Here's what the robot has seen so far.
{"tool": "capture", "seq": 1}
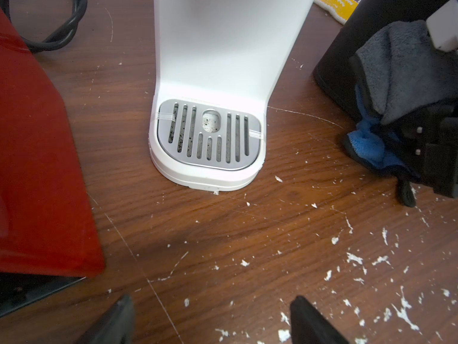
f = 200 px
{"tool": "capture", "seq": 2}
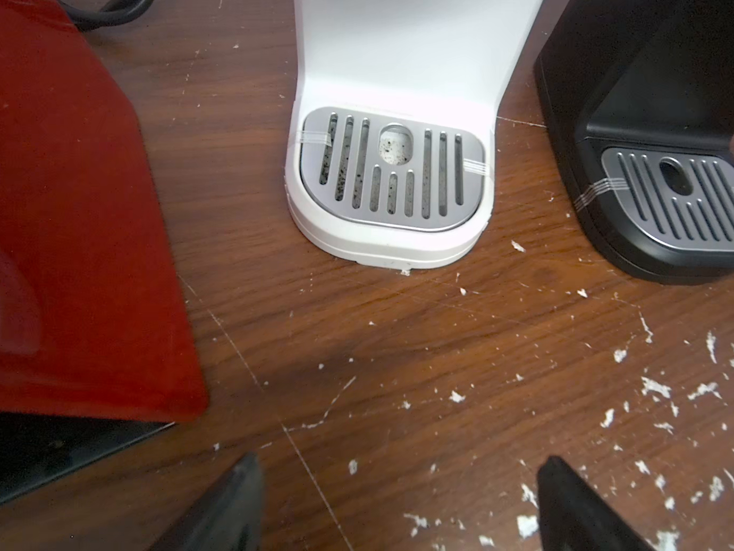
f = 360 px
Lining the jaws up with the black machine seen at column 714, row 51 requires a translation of 172 mm right and 89 mm up.
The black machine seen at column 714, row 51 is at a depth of 193 mm.
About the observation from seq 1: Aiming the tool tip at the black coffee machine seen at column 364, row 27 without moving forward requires 183 mm right and 129 mm up.
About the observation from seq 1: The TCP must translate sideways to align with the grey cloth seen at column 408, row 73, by 187 mm right.
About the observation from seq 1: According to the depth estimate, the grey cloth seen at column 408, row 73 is 189 mm from the camera.
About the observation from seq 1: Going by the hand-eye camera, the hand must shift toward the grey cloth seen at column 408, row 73 up.
